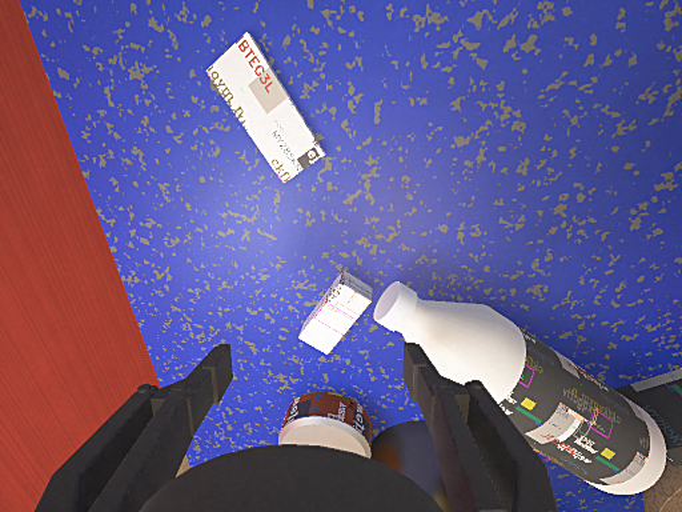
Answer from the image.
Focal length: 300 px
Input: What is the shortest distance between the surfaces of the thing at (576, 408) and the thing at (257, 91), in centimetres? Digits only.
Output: 9
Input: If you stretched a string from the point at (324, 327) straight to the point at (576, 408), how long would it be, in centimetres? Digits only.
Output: 17
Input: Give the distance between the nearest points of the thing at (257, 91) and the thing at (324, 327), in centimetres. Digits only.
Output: 8
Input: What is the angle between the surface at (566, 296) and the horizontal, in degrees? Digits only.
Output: 0
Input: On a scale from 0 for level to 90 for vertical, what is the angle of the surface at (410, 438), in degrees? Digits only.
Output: 85
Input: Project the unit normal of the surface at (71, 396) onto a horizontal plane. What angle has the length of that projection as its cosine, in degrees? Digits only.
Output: 0
